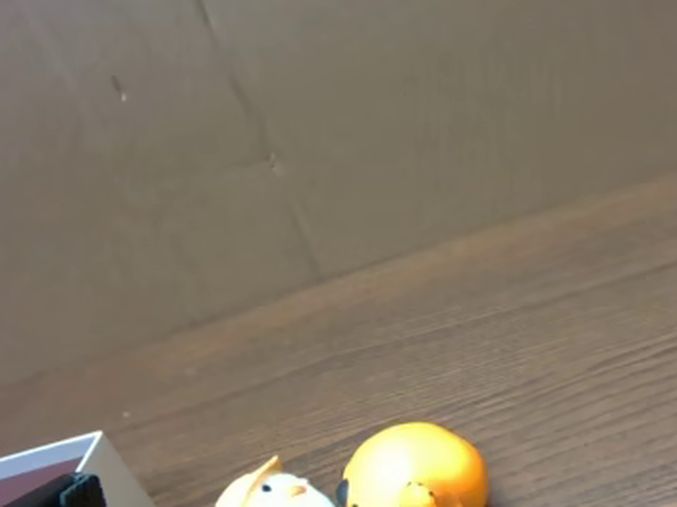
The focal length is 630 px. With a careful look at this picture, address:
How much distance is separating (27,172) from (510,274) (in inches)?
17.84

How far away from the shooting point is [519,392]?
381 millimetres

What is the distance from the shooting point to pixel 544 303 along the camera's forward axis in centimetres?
45.7

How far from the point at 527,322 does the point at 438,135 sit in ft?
0.706

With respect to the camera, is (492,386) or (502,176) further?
(502,176)

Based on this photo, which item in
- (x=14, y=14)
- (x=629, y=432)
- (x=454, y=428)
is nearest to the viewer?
(x=629, y=432)

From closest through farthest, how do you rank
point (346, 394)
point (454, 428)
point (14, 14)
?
point (454, 428), point (346, 394), point (14, 14)

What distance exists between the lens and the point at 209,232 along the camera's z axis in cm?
63.0

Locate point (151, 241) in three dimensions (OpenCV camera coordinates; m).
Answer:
(-0.182, -0.011, 0.636)

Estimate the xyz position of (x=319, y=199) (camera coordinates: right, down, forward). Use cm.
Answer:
(-1.7, -5.2, 61.2)

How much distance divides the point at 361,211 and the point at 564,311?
9.40 inches

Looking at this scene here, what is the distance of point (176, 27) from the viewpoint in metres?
0.556

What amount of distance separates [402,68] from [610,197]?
0.230 metres

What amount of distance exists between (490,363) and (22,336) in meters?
0.512

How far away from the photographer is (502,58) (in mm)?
552

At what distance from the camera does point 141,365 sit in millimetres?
633

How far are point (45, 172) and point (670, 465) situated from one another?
571mm

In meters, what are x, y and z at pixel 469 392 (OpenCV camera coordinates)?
(0.086, 0.091, 0.401)

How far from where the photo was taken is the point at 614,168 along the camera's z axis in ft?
1.923

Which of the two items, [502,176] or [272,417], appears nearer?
[272,417]

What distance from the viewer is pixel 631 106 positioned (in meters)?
0.563

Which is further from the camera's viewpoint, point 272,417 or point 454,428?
point 272,417

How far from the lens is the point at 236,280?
650 millimetres
